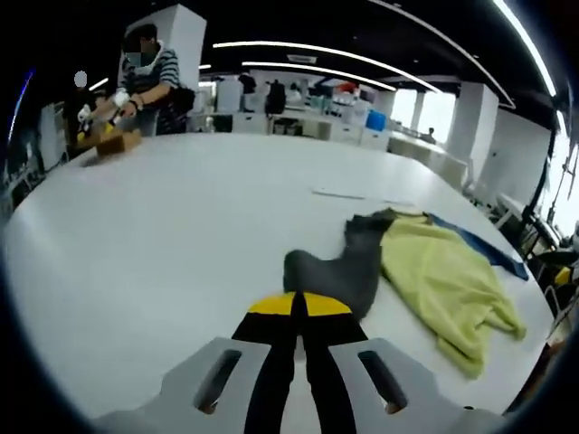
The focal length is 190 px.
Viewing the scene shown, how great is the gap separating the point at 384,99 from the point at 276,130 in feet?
13.500

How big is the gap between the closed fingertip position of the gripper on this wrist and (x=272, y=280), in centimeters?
11.0

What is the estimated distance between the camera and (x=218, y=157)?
1.874 ft

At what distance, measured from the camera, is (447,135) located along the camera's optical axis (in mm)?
3349

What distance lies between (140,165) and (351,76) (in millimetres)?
6697

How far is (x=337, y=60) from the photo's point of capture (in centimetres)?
432.2

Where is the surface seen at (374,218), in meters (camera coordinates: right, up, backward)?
(0.146, -0.011, -0.341)

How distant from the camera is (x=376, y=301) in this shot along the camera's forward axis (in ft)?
0.691

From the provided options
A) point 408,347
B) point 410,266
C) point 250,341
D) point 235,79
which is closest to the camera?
point 250,341

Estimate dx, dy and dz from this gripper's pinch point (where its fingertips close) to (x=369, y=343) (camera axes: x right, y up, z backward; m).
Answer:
(0.030, 0.000, 0.067)

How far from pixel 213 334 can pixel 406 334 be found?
21.8 centimetres

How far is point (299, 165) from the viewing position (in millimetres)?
575

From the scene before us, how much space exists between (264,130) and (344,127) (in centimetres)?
93.0

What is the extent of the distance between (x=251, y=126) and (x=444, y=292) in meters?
2.215

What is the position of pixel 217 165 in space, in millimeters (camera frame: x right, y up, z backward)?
(-233, 136, -514)

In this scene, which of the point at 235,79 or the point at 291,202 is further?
the point at 235,79

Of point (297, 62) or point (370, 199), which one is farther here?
point (297, 62)

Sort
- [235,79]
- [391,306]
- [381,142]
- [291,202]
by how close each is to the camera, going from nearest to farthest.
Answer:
[391,306] < [291,202] < [235,79] < [381,142]

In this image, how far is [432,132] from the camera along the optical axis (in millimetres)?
3801

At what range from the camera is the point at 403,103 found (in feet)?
15.360

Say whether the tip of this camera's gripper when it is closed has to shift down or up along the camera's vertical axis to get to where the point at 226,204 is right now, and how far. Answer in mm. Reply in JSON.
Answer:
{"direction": "up", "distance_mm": 66}

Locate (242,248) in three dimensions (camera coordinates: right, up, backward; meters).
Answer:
(-0.080, -0.051, -0.264)

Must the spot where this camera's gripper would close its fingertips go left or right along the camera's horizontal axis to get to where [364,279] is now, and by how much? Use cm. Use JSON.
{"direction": "right", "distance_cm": 8.5}

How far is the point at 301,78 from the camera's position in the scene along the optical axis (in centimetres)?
503.0

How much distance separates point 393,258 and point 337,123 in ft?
6.933

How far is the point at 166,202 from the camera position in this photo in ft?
1.084

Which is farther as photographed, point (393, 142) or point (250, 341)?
point (393, 142)
